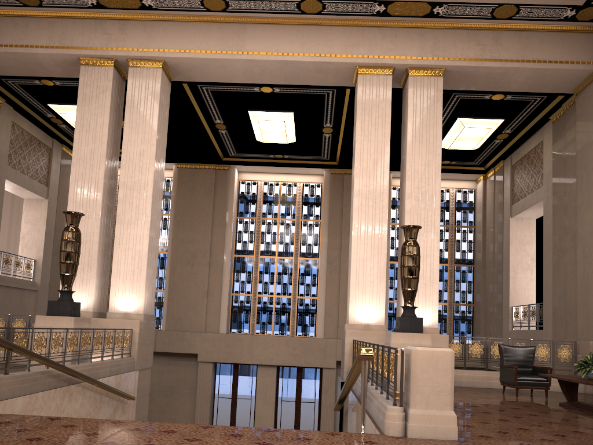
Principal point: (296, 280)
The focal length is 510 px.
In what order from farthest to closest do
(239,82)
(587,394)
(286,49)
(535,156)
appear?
1. (535,156)
2. (239,82)
3. (286,49)
4. (587,394)

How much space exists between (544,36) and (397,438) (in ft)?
31.0

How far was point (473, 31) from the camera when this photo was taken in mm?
10300

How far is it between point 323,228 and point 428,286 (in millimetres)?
7483

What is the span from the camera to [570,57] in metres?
10.2

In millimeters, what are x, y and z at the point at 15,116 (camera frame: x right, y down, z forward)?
(-7469, -4388, 13582)

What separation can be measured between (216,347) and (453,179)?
9.86 m

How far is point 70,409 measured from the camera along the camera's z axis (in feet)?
23.3

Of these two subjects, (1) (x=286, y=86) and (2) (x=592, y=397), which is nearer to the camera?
(2) (x=592, y=397)

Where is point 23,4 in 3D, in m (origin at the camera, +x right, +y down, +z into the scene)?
(-5.55, -5.62, 10.37)

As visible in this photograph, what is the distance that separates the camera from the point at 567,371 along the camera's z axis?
987cm

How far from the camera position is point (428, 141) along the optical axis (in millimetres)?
10279

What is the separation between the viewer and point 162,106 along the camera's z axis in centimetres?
1074

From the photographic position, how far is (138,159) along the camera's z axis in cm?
1042

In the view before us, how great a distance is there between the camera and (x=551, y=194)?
12304 mm

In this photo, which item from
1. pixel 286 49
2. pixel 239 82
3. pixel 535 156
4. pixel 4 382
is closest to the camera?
pixel 4 382

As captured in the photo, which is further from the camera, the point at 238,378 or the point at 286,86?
the point at 238,378

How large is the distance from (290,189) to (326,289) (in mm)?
3791

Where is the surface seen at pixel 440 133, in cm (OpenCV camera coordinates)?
(290, -297, 1029)

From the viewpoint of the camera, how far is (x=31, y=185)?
14.5 meters

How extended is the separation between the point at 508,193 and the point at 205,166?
9.70 metres

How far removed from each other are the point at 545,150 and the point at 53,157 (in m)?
13.9

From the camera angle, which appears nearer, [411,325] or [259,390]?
[411,325]
